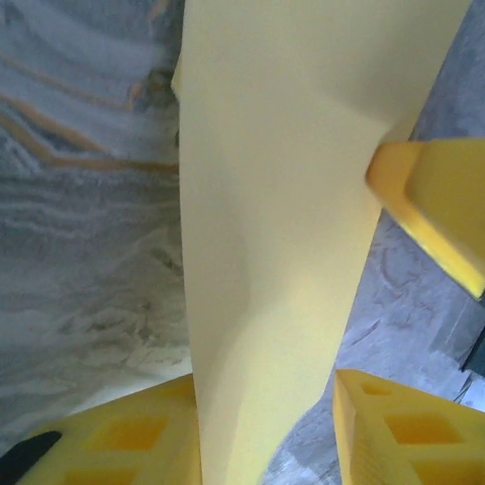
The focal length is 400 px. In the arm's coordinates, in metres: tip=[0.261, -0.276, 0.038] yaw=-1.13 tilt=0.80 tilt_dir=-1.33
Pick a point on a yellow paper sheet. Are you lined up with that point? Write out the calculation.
Yellow paper sheet: at (294, 86)
Spot straight below the gripper: (214, 341)
Offset right in the image ~ 0.029 m
Offset up in the image ~ 0.060 m
Image right, in the arm's axes = (cos(yaw), sin(yaw)) = (cos(-1.13), sin(-1.13)) = (0.427, -0.904)
Image up, in the arm's axes = (-sin(yaw), cos(yaw)) = (0.904, 0.427)
Move = offset right * image right + offset up * image up = 0.029 * (0.427, -0.904) + 0.060 * (0.904, 0.427) = (0.067, -0.001) m
New position = tip + move = (0.261, -0.276) + (0.067, -0.001) = (0.328, -0.277) m
Distance to move = sqrt(0.067**2 + (-0.001)**2) = 0.067 m
Lined up (within 0.02 m)? 0.067 >= 0.02, so no
